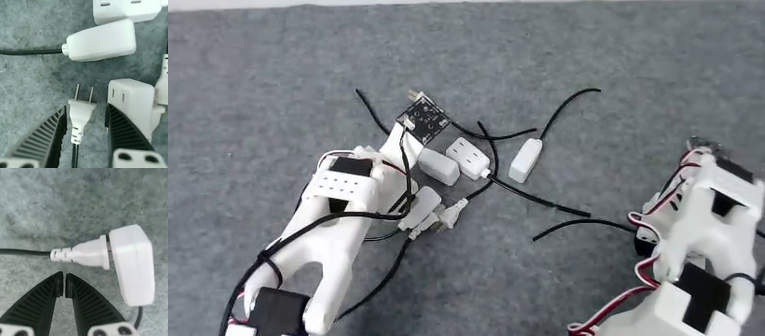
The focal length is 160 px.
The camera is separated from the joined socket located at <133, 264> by 92 mm.
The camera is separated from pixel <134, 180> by 96 mm.
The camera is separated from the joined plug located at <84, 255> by 100 mm.
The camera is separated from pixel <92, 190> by 99 mm.
